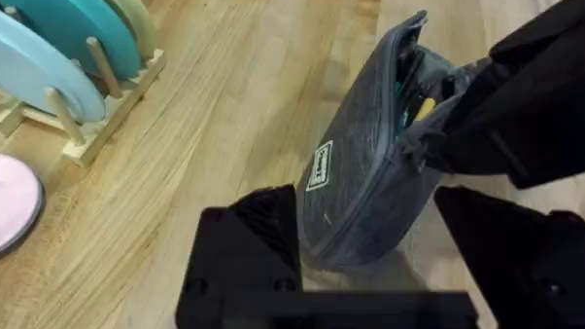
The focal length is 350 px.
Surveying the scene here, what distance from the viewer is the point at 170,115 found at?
305 mm

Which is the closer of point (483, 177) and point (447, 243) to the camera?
point (447, 243)

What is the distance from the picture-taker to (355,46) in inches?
15.49

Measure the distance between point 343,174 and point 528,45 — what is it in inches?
4.49

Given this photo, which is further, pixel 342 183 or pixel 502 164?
pixel 342 183

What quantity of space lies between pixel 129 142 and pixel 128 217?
0.07 meters

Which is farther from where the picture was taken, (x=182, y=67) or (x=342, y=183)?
(x=182, y=67)

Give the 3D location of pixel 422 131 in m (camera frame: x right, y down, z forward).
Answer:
(0.072, -0.018, 0.199)

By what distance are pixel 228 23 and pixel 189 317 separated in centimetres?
34.2

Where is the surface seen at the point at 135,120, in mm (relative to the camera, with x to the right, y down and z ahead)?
(-132, -37, 296)

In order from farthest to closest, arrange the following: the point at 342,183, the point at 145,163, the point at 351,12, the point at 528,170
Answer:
the point at 351,12, the point at 145,163, the point at 342,183, the point at 528,170

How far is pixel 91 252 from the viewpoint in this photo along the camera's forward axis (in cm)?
23.5

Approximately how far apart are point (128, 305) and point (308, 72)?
0.26 m

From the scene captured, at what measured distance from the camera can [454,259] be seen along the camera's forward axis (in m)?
0.28

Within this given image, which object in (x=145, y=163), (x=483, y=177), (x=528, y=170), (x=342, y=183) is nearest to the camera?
(x=528, y=170)

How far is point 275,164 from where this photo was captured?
29.6cm

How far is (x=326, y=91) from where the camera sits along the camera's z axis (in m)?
0.35

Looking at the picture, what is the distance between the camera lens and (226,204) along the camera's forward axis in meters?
0.27

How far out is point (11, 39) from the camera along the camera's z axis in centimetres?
18.5

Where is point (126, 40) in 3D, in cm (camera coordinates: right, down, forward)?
(-11.4, -8.5, 24.2)

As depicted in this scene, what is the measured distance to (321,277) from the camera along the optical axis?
253mm

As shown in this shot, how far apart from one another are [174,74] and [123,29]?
3.71 inches

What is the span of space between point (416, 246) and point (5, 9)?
13.60 inches
